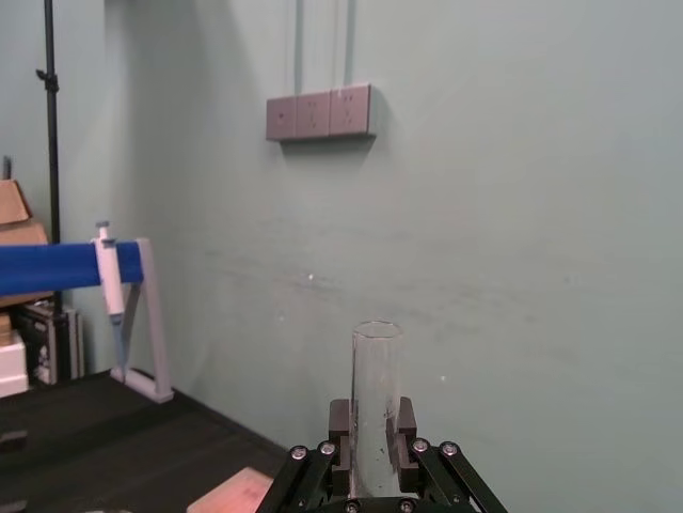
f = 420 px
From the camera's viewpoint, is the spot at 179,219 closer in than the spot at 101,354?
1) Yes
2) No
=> 1)
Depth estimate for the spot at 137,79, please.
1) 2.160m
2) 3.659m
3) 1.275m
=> 3)
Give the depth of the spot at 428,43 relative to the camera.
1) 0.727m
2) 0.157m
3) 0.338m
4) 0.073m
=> 1)
